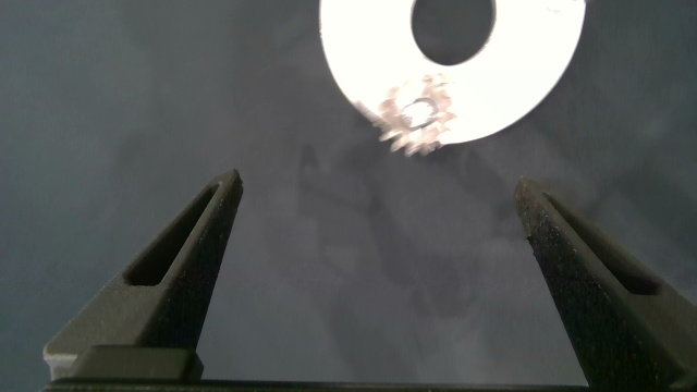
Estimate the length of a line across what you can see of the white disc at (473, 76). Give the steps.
Real size ≈ 13.1 cm
Opposite edges: (333, 76), (560, 76)
Apparent size = 560 − 333 = 227 px
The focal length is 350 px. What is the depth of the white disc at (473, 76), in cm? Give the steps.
Depth = focal length × real size / apparent size = 350 × 13.1 / 227 = 20.2 cm
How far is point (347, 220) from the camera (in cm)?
24.1
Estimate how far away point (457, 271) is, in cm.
24.6
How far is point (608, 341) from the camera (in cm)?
7.8
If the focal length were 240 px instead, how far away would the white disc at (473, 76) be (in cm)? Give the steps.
Depth = focal length × real size / apparent size = 240 × 13.1 / 227 = 13.9 cm
